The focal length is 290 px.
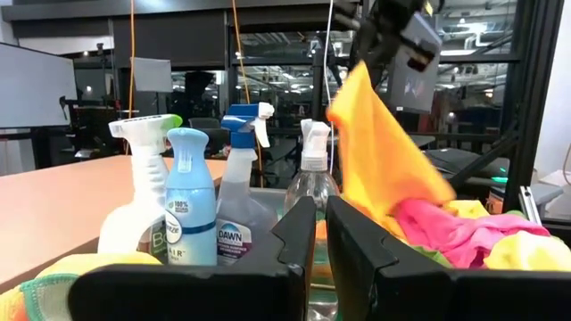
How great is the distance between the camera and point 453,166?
3.248ft

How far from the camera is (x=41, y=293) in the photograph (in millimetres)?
180

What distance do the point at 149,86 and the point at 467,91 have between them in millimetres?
3767

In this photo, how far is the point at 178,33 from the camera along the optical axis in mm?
3354

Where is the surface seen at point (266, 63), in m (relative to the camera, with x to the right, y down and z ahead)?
(-0.262, -1.205, 3.485)

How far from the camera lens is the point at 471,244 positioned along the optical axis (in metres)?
0.387

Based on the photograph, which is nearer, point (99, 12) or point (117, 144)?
point (117, 144)

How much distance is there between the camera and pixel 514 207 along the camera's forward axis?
0.661 m

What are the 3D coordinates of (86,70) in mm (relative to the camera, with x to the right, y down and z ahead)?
(-2502, -1147, 3540)

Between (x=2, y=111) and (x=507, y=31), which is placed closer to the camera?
(x=2, y=111)

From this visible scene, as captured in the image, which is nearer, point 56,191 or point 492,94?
point 56,191

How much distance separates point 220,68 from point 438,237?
11.050 ft

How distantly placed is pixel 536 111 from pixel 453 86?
3.337 m

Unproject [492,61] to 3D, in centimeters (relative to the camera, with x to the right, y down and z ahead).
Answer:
(228.2, -113.1, 318.2)

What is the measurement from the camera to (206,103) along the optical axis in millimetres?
3538

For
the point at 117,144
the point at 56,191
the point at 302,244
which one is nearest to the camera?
the point at 302,244

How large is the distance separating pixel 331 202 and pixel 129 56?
13.206 ft

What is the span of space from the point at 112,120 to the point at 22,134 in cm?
185.2

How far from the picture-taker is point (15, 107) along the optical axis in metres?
2.926

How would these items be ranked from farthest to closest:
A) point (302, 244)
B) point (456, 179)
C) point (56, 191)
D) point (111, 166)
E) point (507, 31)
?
point (507, 31) > point (111, 166) > point (56, 191) > point (456, 179) > point (302, 244)

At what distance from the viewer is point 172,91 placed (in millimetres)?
3551

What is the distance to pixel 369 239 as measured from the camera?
7.2 cm

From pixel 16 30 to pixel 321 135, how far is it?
5.040 meters
